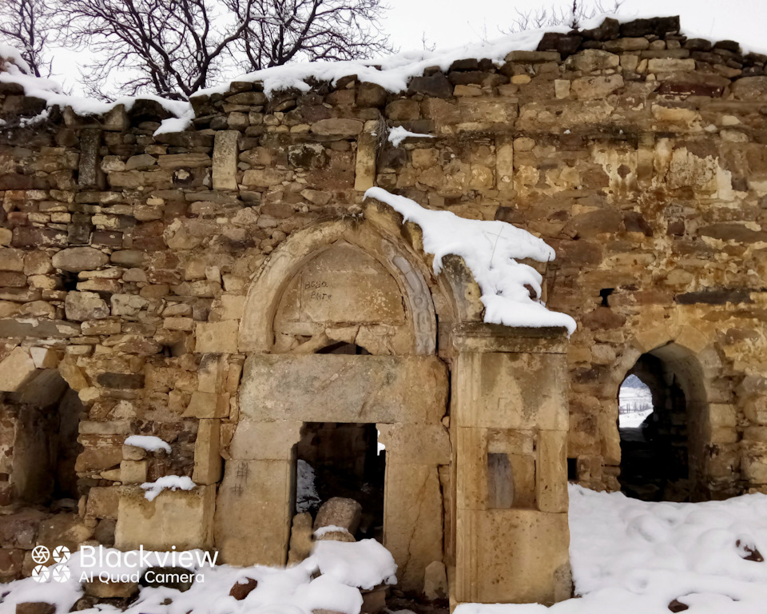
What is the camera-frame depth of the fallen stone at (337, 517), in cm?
405.5
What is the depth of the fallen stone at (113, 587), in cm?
368.2
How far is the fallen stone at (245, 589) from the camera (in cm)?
353.3
